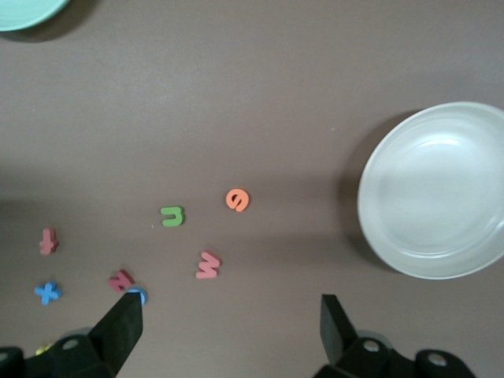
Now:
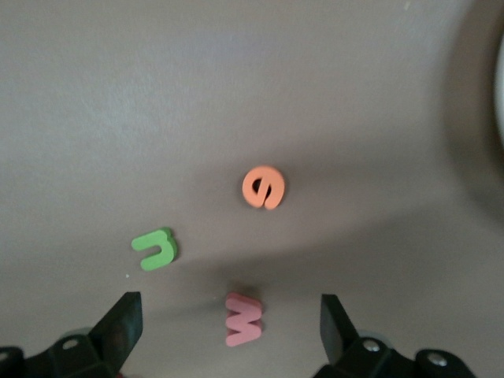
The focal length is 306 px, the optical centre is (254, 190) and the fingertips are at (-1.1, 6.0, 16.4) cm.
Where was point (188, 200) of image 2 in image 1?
[196, 195]
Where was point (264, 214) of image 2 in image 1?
[234, 213]
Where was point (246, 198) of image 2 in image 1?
[227, 203]
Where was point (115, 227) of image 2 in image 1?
[153, 199]
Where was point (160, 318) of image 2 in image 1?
[163, 253]
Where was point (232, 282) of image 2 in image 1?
[208, 244]
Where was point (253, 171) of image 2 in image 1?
[234, 190]
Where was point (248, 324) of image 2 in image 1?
[210, 268]
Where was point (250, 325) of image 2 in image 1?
[211, 269]
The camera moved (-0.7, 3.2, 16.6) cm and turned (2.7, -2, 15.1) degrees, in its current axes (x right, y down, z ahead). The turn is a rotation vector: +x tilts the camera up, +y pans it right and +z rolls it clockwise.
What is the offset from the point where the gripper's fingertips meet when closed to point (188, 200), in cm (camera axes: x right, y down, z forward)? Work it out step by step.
Match in image 1: (196, 195)
Lens distortion: small
With the camera's turn undone = (196, 195) rotated by (-2.7, 2, -15.1) degrees = (212, 223)
Shift in x = 212 − 188 = 24 px
Pixels from centre = 212 − 254 = -42 px
Depth = (focal length × move right − pixels from centre × move ahead) ÷ shift = (306 × (-0.7) − (-42) × 16.6) ÷ 24 = (-214.2 − (-697.2)) ÷ 24 = 483 ÷ 24 = 20.1 cm
Right of the camera = (x − centre x) × depth ÷ focal length = (188 − 254) × 20.1 ÷ 306 = -4.3 cm
Down from the camera = (y − centre y) × depth ÷ focal length = (200 − 190) × 20.1 ÷ 306 = 0.7 cm
From the fingertips = (right, down, depth) − fingertips = (-4.3, 0.7, 20.1) − (-1.1, 6.0, 16.4) = (-3.2, -5.3, 3.7) cm
Would closing now pinch that exact spot? no
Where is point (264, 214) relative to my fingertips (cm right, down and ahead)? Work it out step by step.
Match in image 1: (234, 213)
Lens distortion: small
With the camera's turn undone = (234, 213) rotated by (-2.7, 2, -15.1) degrees = (253, 230)
Shift in y = 230 − 214 = 16 px
Pixels from centre = 230 − 190 = 40 px
Depth = (focal length × move down − pixels from centre × move ahead) ÷ shift = (306 × 3.2 − 40 × 16.6) ÷ 16 = (979.2 − 664) ÷ 16 = 315.2 ÷ 16 = 19.7 cm
Right of the camera = (x − centre x) × depth ÷ focal length = (264 − 254) × 19.7 ÷ 306 = 0.6 cm
Down from the camera = (y − centre y) × depth ÷ focal length = (214 − 190) × 19.7 ÷ 306 = 1.5 cm
From the fingertips = (right, down, depth) − fingertips = (0.6, 1.5, 19.7) − (-1.1, 6.0, 16.4) = (1.7, -4.5, 3.3) cm
Would closing now pinch that exact spot? no
